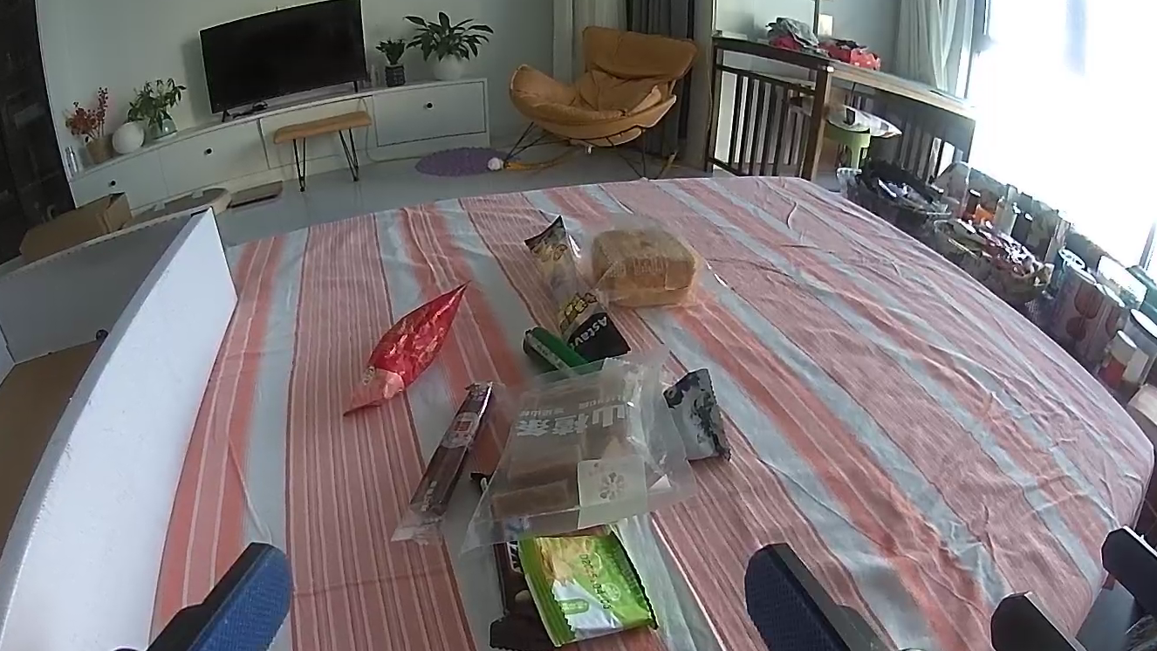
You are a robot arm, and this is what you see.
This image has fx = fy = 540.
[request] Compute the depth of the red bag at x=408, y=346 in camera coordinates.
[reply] 0.333 m
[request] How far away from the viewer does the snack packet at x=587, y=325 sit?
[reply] 0.355 m
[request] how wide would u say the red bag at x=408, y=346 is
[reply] 0.034 m
